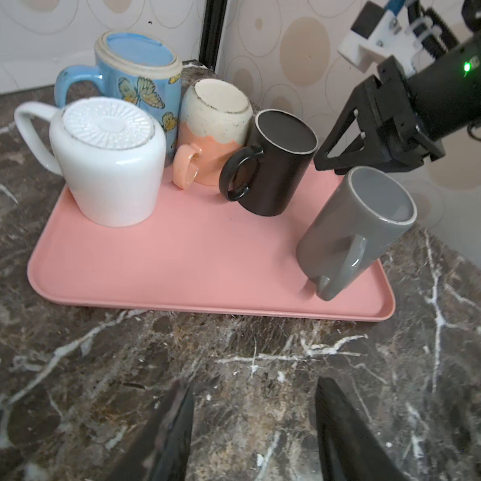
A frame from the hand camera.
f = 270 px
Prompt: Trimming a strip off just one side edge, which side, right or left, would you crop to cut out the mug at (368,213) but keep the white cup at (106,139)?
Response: right

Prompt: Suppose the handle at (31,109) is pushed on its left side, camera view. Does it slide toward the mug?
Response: yes

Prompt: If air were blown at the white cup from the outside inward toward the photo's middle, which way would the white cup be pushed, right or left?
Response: right

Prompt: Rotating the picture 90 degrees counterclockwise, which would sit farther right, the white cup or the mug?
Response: the mug

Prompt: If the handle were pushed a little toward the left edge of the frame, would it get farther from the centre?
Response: yes

